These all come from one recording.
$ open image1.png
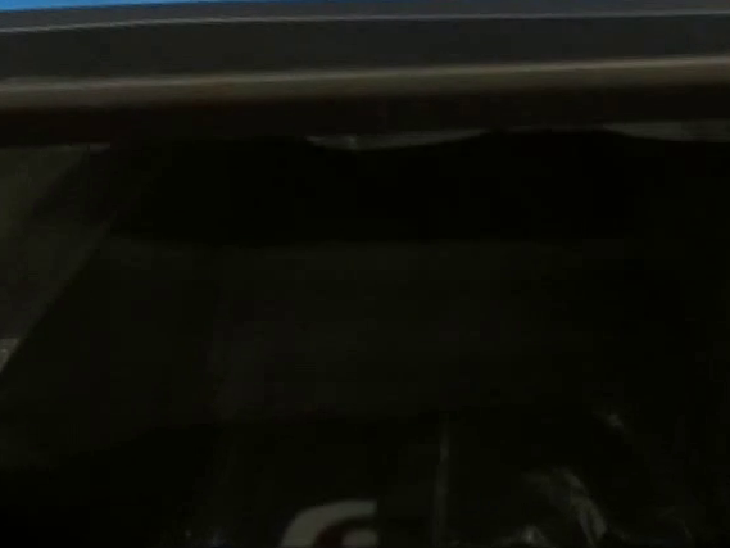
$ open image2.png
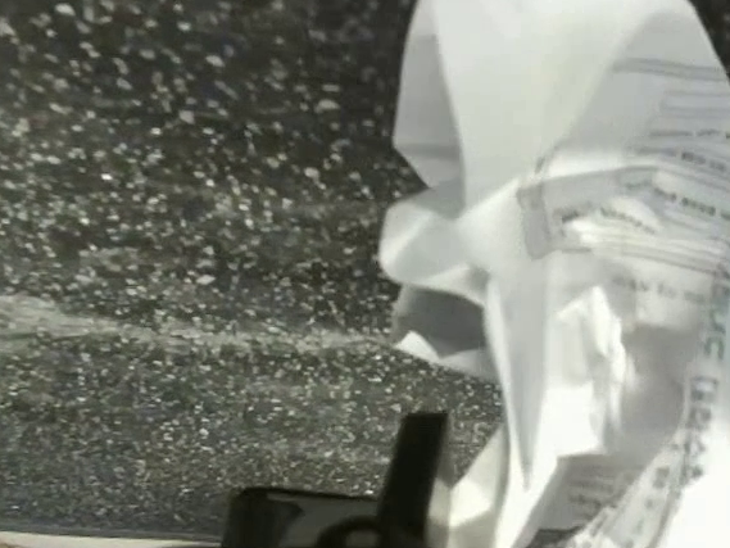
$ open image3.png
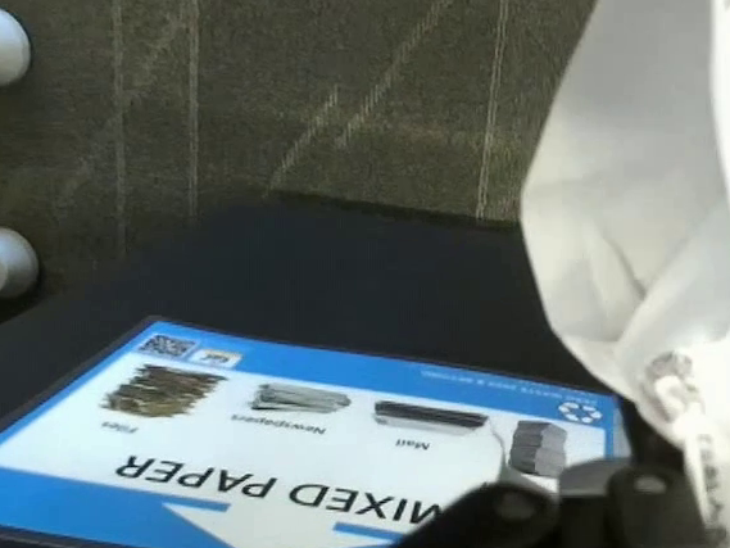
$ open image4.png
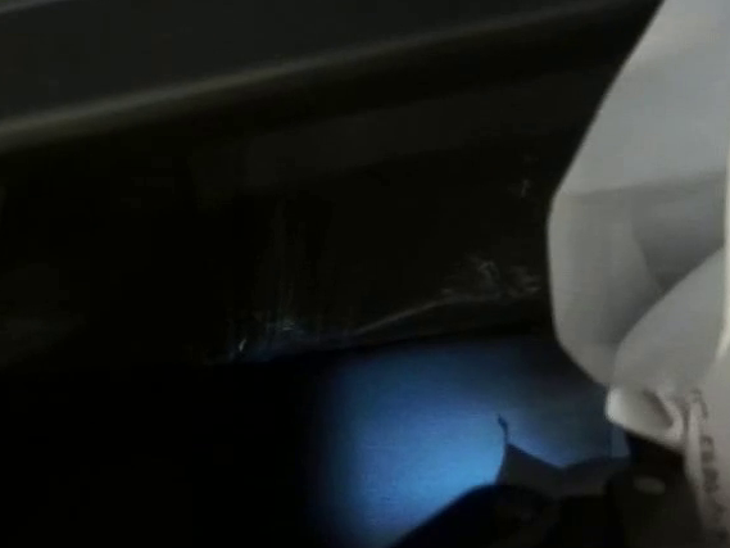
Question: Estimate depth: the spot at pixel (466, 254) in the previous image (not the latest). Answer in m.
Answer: 0.800

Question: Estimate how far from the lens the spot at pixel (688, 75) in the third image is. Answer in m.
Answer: 0.128

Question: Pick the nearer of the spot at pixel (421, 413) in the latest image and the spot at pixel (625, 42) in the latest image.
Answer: spot at pixel (625, 42) in the latest image

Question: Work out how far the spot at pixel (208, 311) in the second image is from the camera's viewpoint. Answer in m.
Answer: 0.262

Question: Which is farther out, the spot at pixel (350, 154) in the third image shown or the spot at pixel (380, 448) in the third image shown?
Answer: spot at pixel (350, 154) in the third image shown

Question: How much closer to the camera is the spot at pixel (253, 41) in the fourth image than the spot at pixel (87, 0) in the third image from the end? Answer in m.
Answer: 0.034

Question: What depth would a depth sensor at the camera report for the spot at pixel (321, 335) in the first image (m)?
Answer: 0.594

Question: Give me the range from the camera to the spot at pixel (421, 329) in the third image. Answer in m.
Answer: 0.615

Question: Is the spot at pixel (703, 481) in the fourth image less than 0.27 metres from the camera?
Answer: yes

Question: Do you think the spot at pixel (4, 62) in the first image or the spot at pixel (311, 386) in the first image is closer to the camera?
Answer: spot at pixel (4, 62) in the first image

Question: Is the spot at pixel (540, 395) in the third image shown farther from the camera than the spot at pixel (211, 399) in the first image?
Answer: no

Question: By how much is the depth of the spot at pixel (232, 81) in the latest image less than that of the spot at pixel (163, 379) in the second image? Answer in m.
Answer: 0.176

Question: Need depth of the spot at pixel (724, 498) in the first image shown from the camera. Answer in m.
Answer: 0.512

